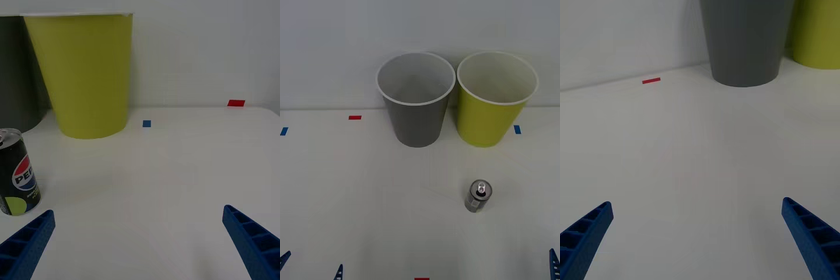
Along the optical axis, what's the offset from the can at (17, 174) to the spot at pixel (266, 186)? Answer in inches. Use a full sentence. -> Compared with the can at (17, 174), the spot at pixel (266, 186) is farther from the lens by 3.1 in.
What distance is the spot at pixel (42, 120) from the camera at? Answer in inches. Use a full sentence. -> The image puts the spot at pixel (42, 120) at a depth of 22.3 in.
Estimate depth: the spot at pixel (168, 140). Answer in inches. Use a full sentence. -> The range from the camera to the spot at pixel (168, 140) is 18.6 in.
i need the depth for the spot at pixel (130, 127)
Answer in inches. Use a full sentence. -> The camera sees the spot at pixel (130, 127) at a depth of 20.8 in.
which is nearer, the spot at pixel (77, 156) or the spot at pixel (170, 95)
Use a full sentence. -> Comparing the spot at pixel (77, 156) and the spot at pixel (170, 95), the smaller distance from the camera belongs to the spot at pixel (77, 156).
